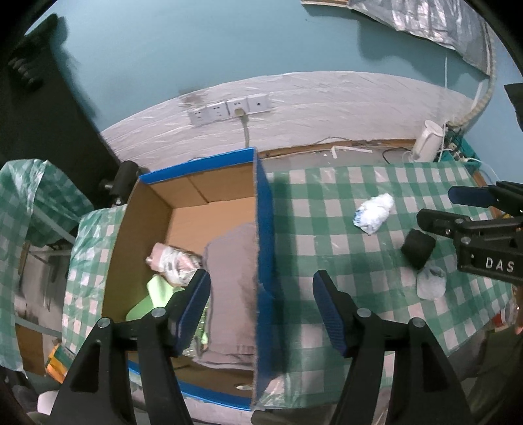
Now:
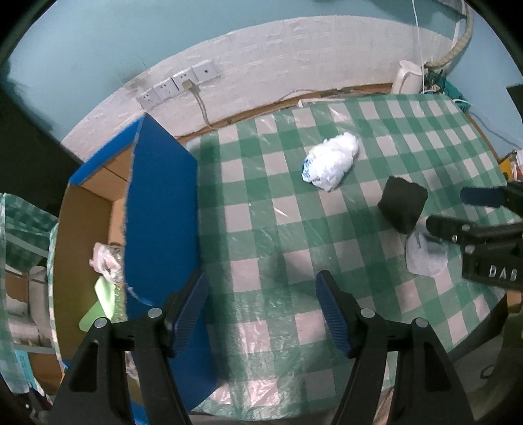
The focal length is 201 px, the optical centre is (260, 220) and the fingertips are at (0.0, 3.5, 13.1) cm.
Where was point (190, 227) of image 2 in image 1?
[270, 247]
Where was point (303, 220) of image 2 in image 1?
[350, 253]
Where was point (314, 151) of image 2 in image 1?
[365, 205]
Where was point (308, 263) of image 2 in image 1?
[352, 284]
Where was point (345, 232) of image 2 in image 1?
[377, 265]
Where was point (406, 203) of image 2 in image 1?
[420, 248]
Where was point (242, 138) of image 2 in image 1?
[309, 182]
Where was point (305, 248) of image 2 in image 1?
[350, 273]
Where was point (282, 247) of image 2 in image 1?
[336, 271]
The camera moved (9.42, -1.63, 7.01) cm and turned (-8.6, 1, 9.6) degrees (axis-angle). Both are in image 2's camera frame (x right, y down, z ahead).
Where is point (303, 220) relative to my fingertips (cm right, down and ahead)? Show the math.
Same point in image 1: (350, 253)
Lens distortion: too large to triangulate
Depth by eye ≈ 23.3 cm
Right of the camera = (x − centre x) × depth ÷ focal length = (303 − 260) × 23.3 ÷ 201 = 5.0 cm
Down from the camera = (y − centre y) × depth ÷ focal length = (220 − 220) × 23.3 ÷ 201 = 0.0 cm
From the fingertips = (right, down, depth) − fingertips = (5.0, 0.0, 23.3) − (0.0, 3.5, 13.1) = (5.0, -3.5, 10.2) cm
Would the fingertips close on that exact spot? no
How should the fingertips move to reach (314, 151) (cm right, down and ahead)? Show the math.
Same point in image 1: (365, 205)
Lens distortion: too large to triangulate
Depth by eye ≈ 21.9 cm
Right of the camera ≈ 6.3 cm
Down from the camera ≈ -8.0 cm
From the fingertips = (right, down, depth) − fingertips = (6.3, -8.0, 21.9) − (0.0, 3.5, 13.1) = (6.3, -11.5, 8.8) cm
Would the fingertips close on that exact spot? no
